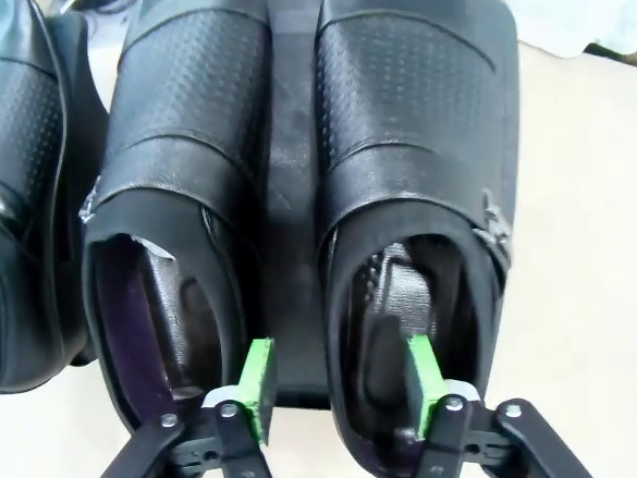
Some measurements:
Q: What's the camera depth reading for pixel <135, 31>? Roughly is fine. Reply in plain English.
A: Maybe 7 inches.
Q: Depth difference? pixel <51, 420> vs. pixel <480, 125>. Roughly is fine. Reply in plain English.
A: 6 inches more distance.
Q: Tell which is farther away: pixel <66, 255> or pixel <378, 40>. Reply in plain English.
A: Pixel <66, 255>, by depth.
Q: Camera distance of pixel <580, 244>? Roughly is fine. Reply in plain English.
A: Somewhere near 11 inches.
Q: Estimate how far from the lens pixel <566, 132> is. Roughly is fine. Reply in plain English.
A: Its depth is about 11 inches.
